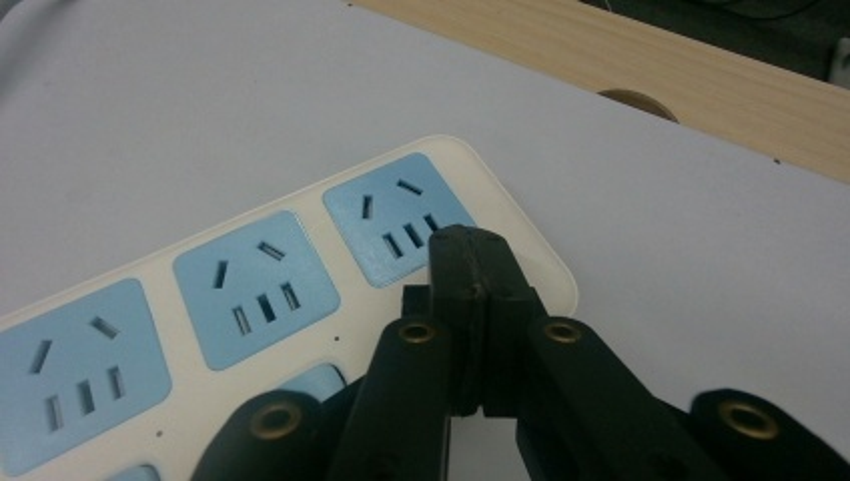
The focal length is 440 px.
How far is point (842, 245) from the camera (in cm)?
15.7
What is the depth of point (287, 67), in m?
0.191
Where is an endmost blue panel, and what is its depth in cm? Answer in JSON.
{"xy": [395, 219], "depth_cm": 12.0}
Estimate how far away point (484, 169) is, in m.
0.130
